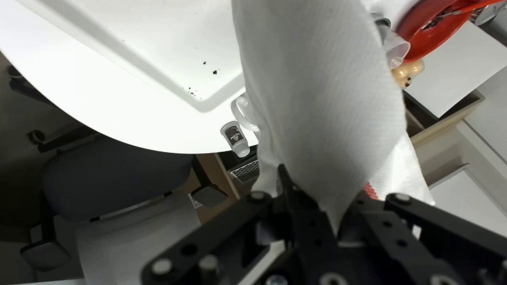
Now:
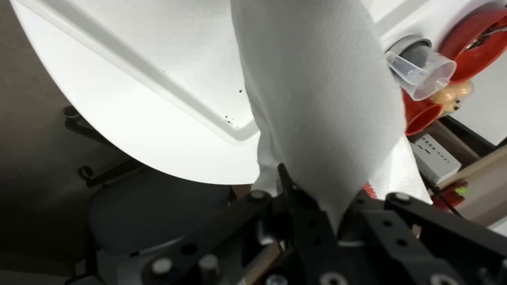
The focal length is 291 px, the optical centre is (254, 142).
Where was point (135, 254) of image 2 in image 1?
[95, 219]
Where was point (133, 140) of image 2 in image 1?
[90, 110]
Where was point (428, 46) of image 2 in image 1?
[388, 25]
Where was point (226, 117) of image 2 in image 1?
[189, 88]
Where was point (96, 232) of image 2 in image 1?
[52, 199]
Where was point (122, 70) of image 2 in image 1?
[77, 38]
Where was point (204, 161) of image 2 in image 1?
[167, 131]
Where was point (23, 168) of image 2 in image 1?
out of view
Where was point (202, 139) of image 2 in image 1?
[165, 109]
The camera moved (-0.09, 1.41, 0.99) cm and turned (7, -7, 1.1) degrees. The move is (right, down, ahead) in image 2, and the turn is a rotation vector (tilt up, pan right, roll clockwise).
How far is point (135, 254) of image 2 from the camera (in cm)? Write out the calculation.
In image 1: (95, 219)
Lens distortion: small
With the camera's turn undone = (95, 219) rotated by (-7, 7, -1.1) degrees = (135, 256)
Parallax in y = 256 − 254 = 2 px, too small to triangulate
Depth ≈ 110.3 cm
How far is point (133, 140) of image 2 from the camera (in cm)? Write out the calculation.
In image 1: (90, 110)
Lens distortion: small
With the camera's turn undone = (90, 110) rotated by (-7, 7, -1.1) degrees = (135, 149)
Parallax in y = 149 − 140 = 9 px, too small to triangulate
Depth ≈ 42.2 cm
